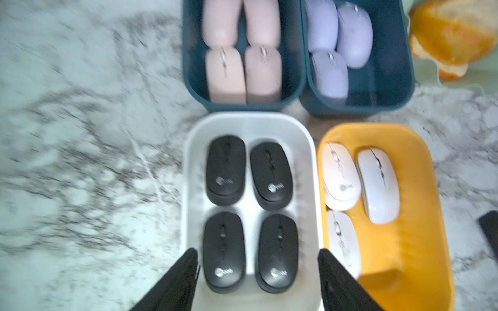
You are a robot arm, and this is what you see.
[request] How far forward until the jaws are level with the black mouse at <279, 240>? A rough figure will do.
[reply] about 0.10m
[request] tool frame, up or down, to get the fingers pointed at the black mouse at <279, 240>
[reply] down
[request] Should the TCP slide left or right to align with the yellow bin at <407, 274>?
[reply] right
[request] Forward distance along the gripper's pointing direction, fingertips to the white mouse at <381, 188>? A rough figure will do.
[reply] about 0.15m
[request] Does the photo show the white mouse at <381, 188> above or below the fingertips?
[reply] above
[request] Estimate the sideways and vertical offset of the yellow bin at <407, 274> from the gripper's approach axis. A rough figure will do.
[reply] 0.23m right, then 0.17m down
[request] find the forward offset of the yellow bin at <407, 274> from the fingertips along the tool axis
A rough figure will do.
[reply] about 0.10m
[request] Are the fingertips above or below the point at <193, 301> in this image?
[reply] above
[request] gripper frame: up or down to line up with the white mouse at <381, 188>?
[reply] down
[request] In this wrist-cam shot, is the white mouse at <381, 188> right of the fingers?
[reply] yes
